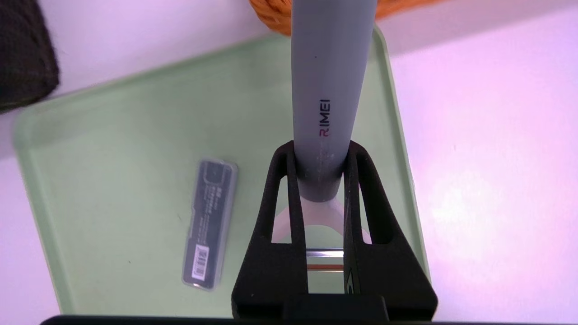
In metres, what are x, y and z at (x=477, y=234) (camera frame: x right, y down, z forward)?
(0.158, 0.060, 0.246)

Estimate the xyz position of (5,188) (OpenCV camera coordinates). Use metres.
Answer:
(-0.327, 0.027, 0.332)

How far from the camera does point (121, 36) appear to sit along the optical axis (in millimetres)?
291

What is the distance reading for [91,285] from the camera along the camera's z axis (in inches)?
12.62

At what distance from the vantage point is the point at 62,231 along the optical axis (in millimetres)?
320

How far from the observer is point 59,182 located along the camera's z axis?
1.034ft

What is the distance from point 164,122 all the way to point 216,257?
14.0 cm

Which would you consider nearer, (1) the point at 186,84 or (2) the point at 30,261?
(1) the point at 186,84

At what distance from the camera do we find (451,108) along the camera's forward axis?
241 millimetres

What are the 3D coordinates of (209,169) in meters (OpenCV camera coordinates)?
(-0.075, 0.004, 0.267)

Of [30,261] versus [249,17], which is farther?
[30,261]

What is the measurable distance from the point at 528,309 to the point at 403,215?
0.419 feet

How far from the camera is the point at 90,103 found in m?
0.298

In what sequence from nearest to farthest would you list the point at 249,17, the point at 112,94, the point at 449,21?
the point at 449,21, the point at 249,17, the point at 112,94

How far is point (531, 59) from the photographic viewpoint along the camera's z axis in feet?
0.745

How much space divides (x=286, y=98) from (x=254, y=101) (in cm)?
3.1

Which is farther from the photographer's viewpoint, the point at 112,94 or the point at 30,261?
the point at 30,261

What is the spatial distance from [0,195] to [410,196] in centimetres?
44.4

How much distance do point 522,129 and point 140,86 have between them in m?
0.342

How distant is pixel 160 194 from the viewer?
0.294m

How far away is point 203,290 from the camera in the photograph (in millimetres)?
296

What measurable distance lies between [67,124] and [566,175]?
0.463m

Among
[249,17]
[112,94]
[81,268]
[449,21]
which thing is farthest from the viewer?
[81,268]
